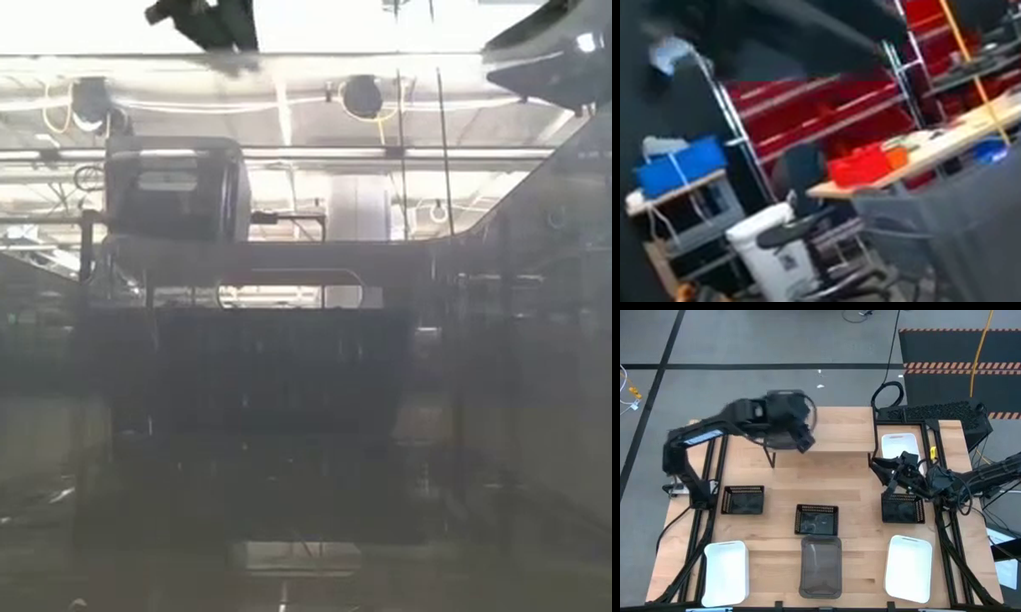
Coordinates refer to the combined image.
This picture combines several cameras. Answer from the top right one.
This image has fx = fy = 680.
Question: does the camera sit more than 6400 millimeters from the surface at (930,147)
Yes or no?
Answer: No

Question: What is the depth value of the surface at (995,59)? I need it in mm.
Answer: The surface at (995,59) sits about 3630 millimeters away.

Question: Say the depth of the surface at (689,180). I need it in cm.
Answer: Around 386.1 centimeters.

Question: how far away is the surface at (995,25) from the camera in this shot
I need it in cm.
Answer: Around 380.2 centimeters.

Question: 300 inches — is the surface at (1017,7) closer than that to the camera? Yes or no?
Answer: Yes

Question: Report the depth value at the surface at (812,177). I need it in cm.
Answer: The depth is 347.2 centimeters.

